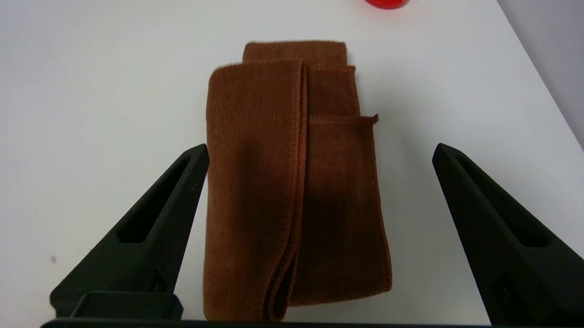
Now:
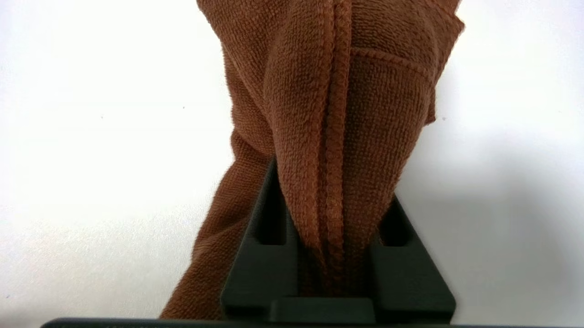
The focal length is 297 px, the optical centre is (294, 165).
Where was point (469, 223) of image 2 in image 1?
[418, 217]
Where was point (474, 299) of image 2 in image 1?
[427, 270]
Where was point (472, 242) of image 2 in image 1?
[422, 230]
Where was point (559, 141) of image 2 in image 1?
[481, 152]
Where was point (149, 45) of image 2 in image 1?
[190, 118]
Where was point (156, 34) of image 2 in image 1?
[194, 110]
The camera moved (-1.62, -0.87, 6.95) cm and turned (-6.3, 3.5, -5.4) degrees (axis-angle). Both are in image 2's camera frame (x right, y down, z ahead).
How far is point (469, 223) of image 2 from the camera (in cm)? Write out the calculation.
Match in image 1: (418, 217)
Lens distortion: small
Without the rotation = (418, 217) rotated by (6.3, -3.5, 5.4) degrees = (392, 193)
Parallax in x = 392 - 469 = -77 px
Pixels from centre = 392 - 294 = 98 px
Depth = (focal length * move right - pixels from centre * move ahead) / parallax = (297 * (-1.62) - 98 * 6.95) / (-77) = (-481.14 - 681.1) / (-77) = -1162.24 / (-77) = 15.1 cm
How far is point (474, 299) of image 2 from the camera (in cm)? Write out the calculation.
Match in image 1: (427, 270)
Lens distortion: small
Without the rotation = (427, 270) rotated by (6.3, -3.5, 5.4) degrees = (394, 243)
Parallax in x = 394 - 474 = -80 px
Pixels from centre = 394 - 294 = 100 px
Depth = (focal length * move right - pixels from centre * move ahead) / parallax = (297 * (-1.62) - 100 * 6.95) / (-80) = (-481.14 - 695) / (-80) = -1176.14 / (-80) = 14.7 cm
